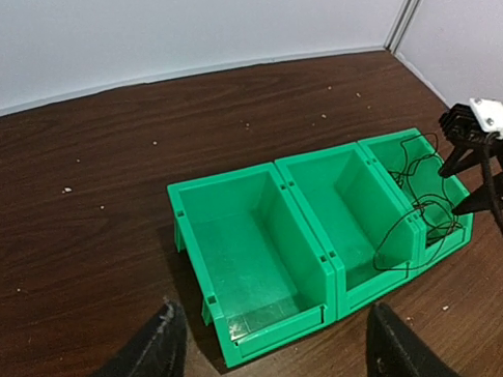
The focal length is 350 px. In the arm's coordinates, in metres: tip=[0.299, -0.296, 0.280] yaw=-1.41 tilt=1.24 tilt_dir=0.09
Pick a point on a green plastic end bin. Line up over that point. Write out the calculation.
Green plastic end bin: at (264, 272)
Going straight down, the gripper lands: below the picture
Offset right in the picture: about 0.042 m
Offset up in the picture: about 0.136 m
Picture right, in the arm's axes = (cos(yaw), sin(yaw)) = (cos(-1.41), sin(-1.41)) = (0.160, -0.987)
Picture up, in the arm's axes = (-sin(yaw), cos(yaw)) = (0.987, 0.160)
Move = offset right * picture right + offset up * picture up = 0.042 * (0.160, -0.987) + 0.136 * (0.987, 0.160) = (0.141, -0.020) m
New position = tip + move = (0.299, -0.296) + (0.141, -0.020) = (0.440, -0.316) m
Length of the move = sqrt(0.141^2 + (-0.020)^2) = 0.142 m
Lined up before the move (within 0.02 m)? 0.142 >= 0.02, so no
